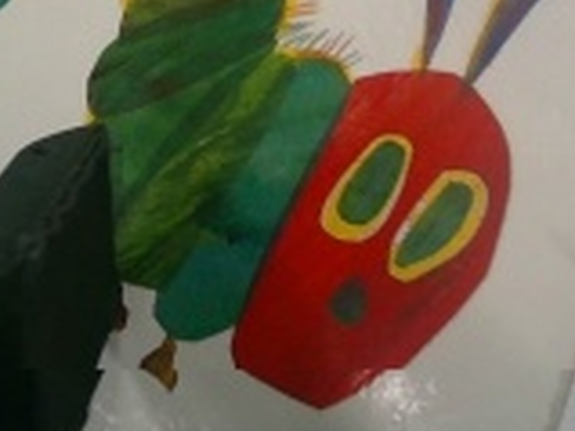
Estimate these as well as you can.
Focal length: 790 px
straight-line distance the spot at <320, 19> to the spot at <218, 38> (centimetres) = 1.8
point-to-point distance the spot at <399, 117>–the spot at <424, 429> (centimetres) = 3.4
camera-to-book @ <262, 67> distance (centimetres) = 10.5
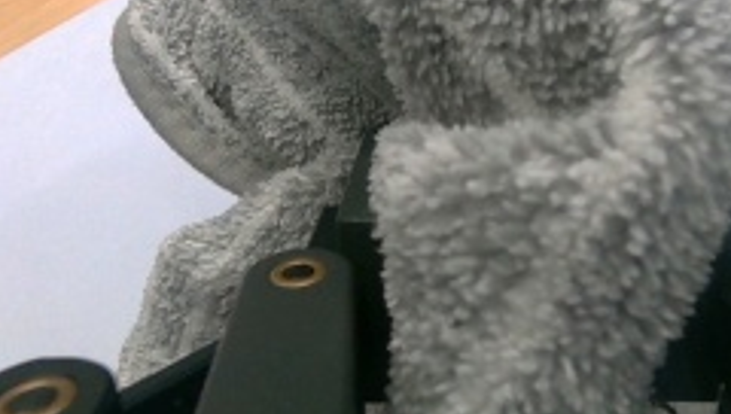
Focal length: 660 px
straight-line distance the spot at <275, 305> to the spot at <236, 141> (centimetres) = 5.7
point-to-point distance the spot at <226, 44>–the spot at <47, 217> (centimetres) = 21.4
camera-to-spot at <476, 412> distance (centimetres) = 6.9
